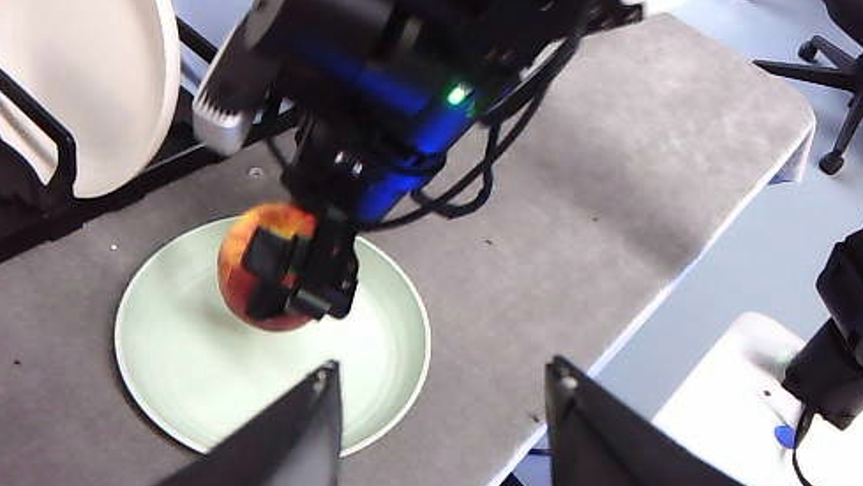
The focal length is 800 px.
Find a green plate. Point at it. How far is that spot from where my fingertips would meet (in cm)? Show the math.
Where the fingertips would meet: pixel (451, 416), depth ≈ 12.3 cm
Green plate: pixel (187, 356), depth ≈ 51.7 cm
Ahead = object depth - fingertip depth = 51.7 - 12.3 = 39.4 cm
Right of the fingertips ≈ -16.6 cm
Down from the fingertips ≈ 5.5 cm
Distance = sqrt(ahead^2 + right^2 + down^2) = sqrt(39.4^2 + (-16.6)^2 + 5.5^2) = 43.1 cm
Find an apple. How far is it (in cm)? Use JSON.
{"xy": [235, 265], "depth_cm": 46.9}
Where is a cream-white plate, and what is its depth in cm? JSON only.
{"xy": [76, 37], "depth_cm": 57.0}
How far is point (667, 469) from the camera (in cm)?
9.2
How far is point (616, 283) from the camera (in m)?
0.658
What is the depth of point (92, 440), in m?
0.475
